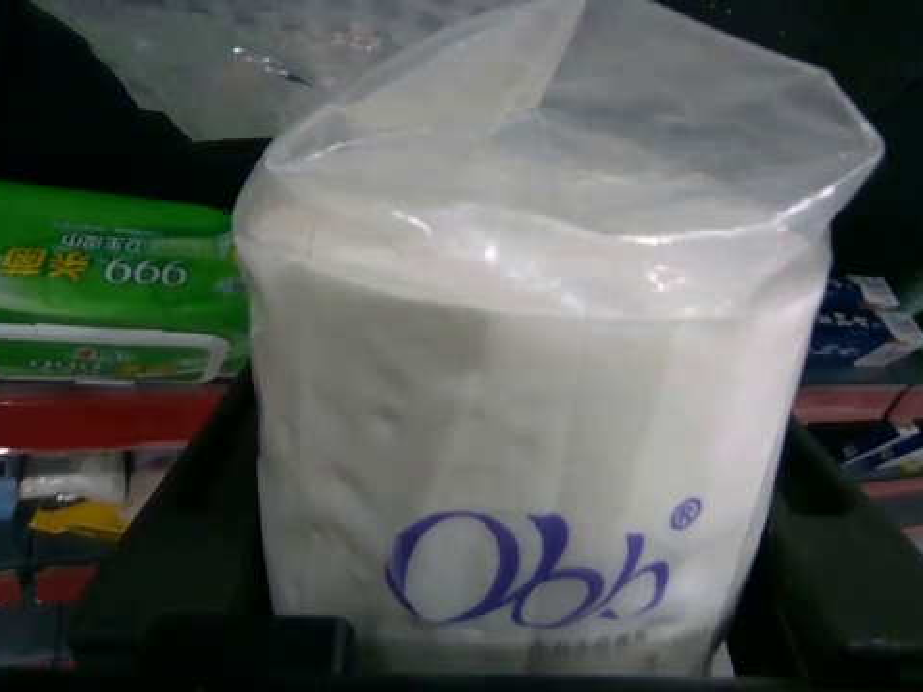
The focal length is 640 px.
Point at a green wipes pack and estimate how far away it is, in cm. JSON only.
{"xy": [22, 281], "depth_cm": 27.3}
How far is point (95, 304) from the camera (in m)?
0.282
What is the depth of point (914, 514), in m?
1.647
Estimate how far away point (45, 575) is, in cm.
66.9
